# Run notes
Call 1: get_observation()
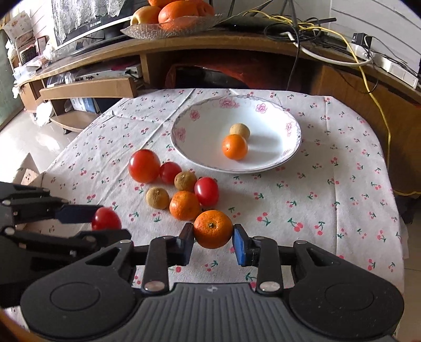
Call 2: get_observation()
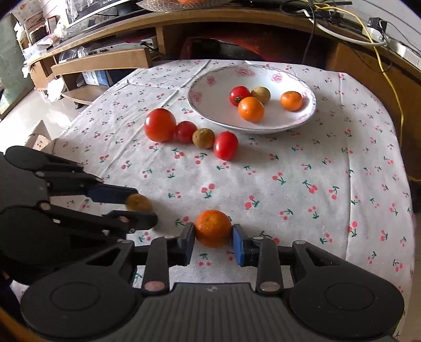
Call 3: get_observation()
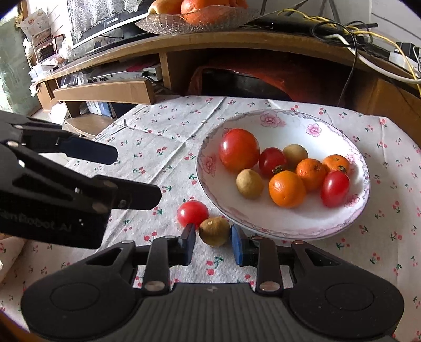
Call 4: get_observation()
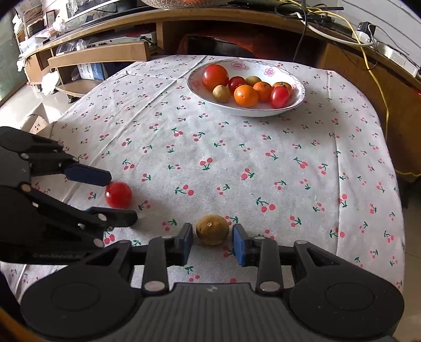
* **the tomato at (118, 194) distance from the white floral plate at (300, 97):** 27 cm
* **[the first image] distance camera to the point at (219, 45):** 32 cm
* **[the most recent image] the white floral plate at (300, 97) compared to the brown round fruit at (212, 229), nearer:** the brown round fruit
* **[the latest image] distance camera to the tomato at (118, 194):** 17 cm
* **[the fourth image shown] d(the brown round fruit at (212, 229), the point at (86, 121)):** 29 cm
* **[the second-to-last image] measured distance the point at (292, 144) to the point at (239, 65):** 27 cm
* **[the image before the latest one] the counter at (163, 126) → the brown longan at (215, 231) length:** 22 cm
